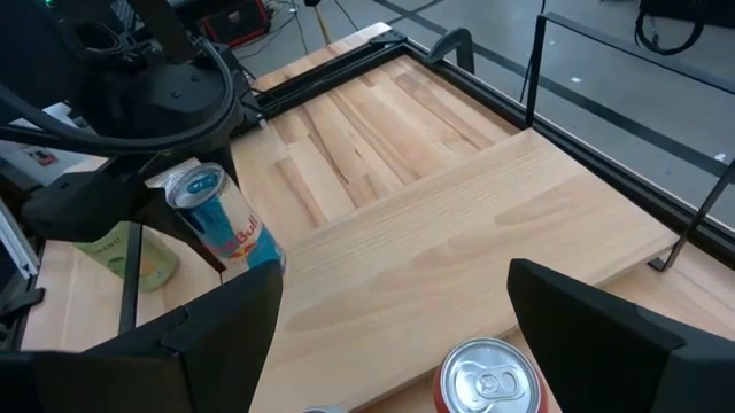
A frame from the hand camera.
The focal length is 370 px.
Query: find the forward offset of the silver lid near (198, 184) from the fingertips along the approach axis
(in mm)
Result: 202mm
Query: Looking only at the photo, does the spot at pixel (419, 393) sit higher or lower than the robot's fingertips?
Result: lower
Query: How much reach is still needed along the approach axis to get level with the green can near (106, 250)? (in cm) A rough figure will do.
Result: 28cm
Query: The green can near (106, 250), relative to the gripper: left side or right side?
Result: left
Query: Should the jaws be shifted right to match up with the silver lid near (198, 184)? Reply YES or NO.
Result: NO
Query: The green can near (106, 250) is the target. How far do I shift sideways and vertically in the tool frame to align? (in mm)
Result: 306mm to the left, 137mm down
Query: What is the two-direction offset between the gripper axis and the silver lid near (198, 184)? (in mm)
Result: 150mm to the left, 34mm down
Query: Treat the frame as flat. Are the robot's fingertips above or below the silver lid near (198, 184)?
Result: below
